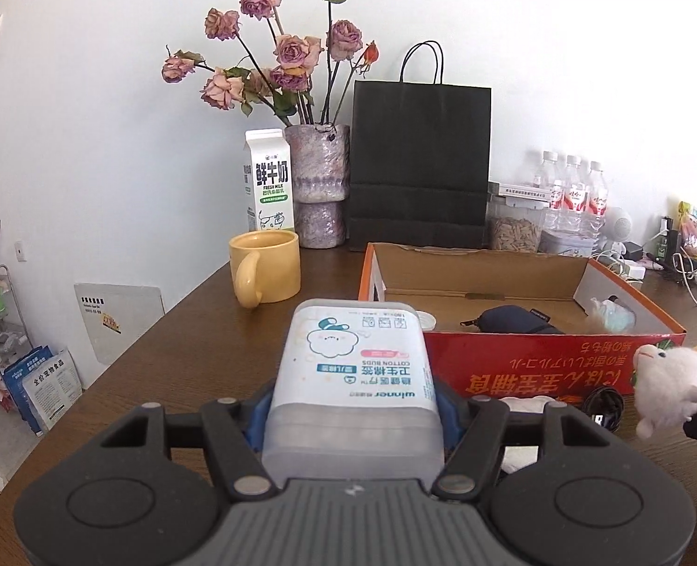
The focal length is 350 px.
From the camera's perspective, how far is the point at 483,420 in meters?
0.08

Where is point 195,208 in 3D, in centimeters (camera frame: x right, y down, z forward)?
(-37.7, -18.6, 79.2)

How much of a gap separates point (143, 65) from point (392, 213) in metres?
0.76

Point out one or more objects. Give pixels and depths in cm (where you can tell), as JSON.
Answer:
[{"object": "red cardboard box", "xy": [545, 365], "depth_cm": 23.8}, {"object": "white lid", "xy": [428, 318]}, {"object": "dark pouch", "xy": [514, 318], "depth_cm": 33.9}, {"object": "yellow mug", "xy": [264, 274], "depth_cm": 42.8}]

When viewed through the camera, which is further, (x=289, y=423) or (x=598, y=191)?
(x=598, y=191)

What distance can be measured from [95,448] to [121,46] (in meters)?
1.07

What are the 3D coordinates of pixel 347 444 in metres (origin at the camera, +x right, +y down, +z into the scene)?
(0.000, 0.048, 0.096)

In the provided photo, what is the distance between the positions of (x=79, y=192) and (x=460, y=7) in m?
1.14

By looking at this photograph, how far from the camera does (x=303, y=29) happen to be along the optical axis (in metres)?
0.61

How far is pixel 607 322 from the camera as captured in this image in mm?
291

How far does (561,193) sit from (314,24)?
0.64 meters

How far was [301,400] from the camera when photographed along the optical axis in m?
0.11

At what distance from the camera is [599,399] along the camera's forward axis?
230 millimetres

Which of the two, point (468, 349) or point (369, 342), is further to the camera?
point (468, 349)

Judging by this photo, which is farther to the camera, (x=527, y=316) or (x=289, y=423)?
(x=527, y=316)

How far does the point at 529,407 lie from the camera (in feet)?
0.76

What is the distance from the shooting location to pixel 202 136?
28.46 inches

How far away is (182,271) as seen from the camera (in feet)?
2.83
